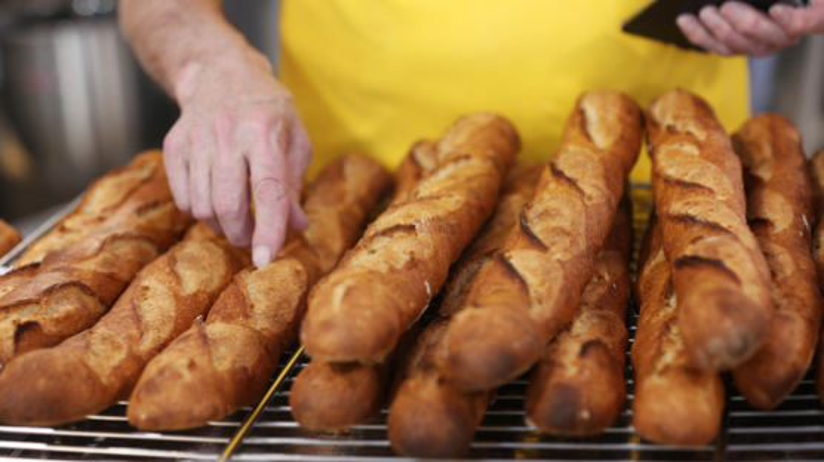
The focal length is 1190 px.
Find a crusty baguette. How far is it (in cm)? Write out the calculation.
Pixel: (547, 248)
Edges: (470, 390), (627, 99)
Size in pixels = √((627 − 470)² + (390 − 99)²) = 331 px
True size ≈ 22.0 cm
Depth = focal length × true size / size in pixels = 1190 × 22.0 / 331 = 79.1 cm
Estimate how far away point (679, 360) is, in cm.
74.0
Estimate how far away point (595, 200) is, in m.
0.859
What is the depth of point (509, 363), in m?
0.708
